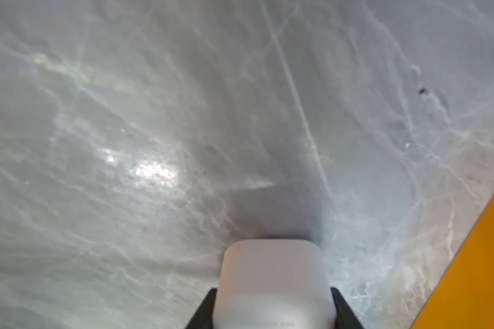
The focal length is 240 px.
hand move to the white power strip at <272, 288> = 1 mm to the left, 22 mm up, 11 mm back
